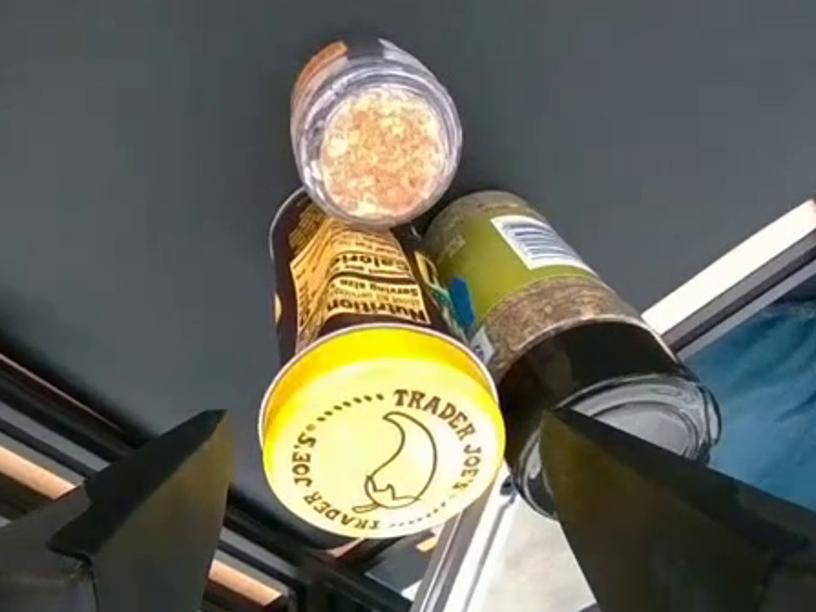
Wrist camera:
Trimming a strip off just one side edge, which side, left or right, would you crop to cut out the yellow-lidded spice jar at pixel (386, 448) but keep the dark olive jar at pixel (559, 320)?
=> left
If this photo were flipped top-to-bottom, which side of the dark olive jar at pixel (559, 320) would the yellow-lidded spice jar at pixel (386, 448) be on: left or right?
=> left
